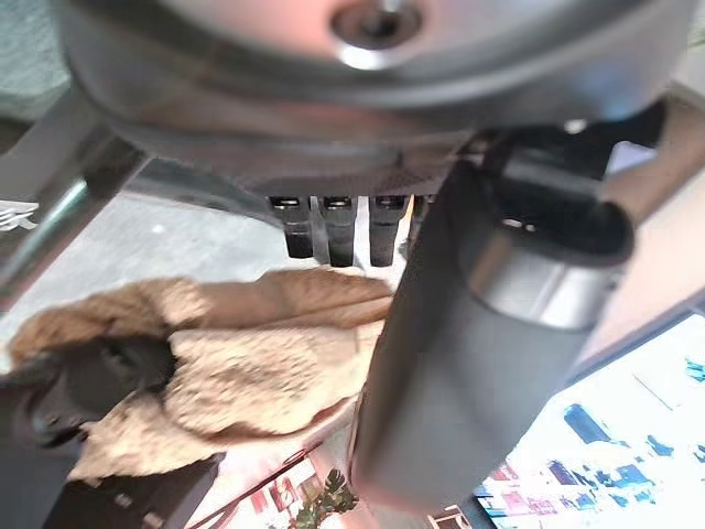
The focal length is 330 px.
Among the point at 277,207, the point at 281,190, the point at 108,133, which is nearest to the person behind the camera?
the point at 281,190

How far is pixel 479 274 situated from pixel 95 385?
0.573 ft

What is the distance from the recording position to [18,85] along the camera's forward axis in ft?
0.659

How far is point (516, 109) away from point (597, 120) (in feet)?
0.041

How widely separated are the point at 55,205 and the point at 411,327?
0.278 meters

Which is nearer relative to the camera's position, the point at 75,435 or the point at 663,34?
the point at 663,34

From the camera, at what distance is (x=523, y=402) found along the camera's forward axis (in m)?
0.063

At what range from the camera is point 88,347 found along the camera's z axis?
0.154m

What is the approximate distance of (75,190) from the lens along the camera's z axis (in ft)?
0.739

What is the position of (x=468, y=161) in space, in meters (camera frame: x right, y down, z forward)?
(0.018, -0.021, 0.060)

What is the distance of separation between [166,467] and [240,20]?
0.643 ft

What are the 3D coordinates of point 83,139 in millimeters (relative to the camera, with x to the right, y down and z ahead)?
(-179, -87, 208)

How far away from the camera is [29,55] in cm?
19.6

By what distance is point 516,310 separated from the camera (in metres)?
0.053

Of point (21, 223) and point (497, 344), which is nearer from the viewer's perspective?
point (497, 344)

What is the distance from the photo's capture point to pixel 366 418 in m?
0.087

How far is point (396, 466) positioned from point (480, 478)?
0.020 meters

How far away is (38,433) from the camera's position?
5.34 inches

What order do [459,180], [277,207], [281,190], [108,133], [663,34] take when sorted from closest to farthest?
[663,34], [459,180], [281,190], [277,207], [108,133]

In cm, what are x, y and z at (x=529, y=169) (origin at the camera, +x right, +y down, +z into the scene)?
(2.6, -1.8, 5.4)

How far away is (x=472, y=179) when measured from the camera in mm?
58

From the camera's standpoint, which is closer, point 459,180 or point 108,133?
point 459,180

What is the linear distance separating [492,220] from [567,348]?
2.5cm
